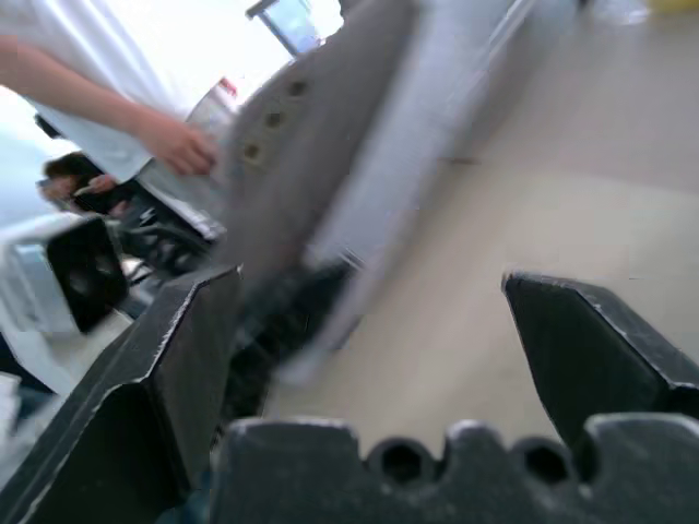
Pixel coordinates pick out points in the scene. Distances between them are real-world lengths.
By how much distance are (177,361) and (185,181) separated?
101.8 centimetres

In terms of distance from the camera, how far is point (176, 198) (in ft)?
3.37

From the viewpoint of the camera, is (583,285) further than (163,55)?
No

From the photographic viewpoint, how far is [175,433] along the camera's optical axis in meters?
0.06

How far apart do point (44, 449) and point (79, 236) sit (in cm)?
13.7

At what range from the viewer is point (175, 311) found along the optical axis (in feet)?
0.23

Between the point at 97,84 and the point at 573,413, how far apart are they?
1.08 m

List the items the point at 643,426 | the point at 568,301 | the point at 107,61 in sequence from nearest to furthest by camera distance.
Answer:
the point at 643,426, the point at 568,301, the point at 107,61

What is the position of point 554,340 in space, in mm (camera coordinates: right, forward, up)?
(41, 84, -15)

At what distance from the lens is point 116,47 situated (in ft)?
2.93

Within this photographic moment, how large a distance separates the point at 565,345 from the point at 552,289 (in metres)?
0.01

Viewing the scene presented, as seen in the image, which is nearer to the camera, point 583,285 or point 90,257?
point 583,285

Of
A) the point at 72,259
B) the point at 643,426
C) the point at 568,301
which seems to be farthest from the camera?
the point at 72,259

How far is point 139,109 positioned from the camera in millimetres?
899

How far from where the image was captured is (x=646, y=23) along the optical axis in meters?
0.38

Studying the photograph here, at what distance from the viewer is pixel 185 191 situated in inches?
40.01

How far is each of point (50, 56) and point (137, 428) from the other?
1078 mm

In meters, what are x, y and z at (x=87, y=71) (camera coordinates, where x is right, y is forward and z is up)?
(-0.537, 0.894, 0.397)

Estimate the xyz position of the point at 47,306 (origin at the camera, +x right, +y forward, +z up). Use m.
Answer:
(-0.109, 0.157, -0.016)

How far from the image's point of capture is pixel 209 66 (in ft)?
3.40

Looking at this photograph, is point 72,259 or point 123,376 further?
point 72,259

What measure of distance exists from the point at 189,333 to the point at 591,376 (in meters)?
0.07

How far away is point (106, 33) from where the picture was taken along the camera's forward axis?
34.57 inches
